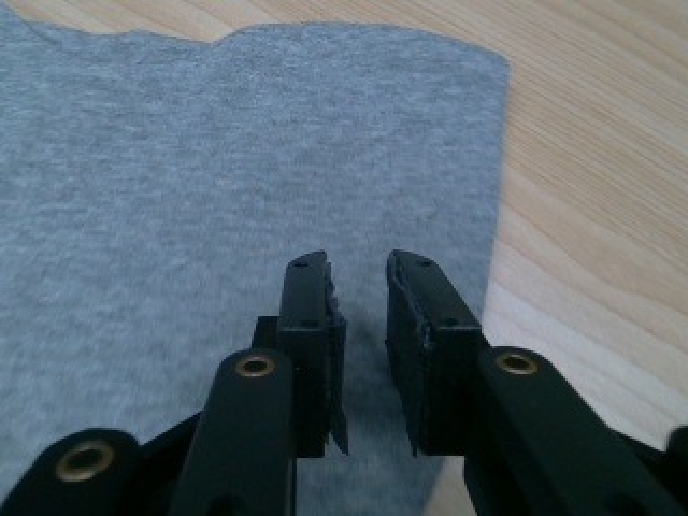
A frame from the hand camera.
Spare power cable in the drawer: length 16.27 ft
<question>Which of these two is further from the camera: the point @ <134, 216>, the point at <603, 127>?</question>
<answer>The point at <603, 127></answer>
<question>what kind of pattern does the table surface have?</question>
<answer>wood grain</answer>
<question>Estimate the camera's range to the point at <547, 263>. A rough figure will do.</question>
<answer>Approximately 14 cm</answer>
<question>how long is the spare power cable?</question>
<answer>16.27 ft</answer>
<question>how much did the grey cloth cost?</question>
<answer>can't tell from the photo</answer>
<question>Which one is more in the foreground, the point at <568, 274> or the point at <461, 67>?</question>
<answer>The point at <568, 274></answer>
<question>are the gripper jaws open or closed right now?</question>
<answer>open</answer>
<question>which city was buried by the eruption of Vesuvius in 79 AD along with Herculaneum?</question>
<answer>Pompeii was buried along with Herculaneum.</answer>
